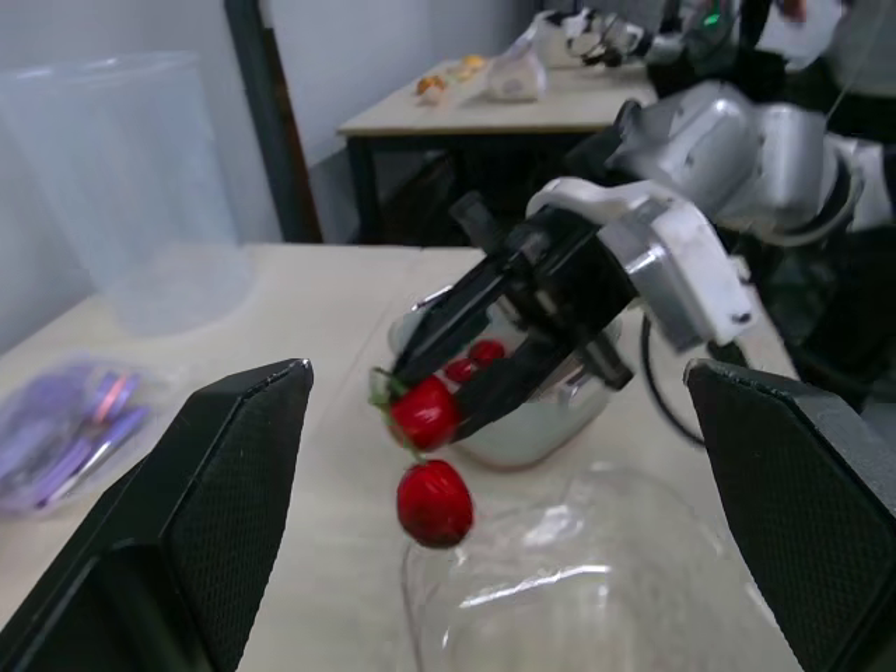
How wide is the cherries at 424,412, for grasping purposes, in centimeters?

2.4

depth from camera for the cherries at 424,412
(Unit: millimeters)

196

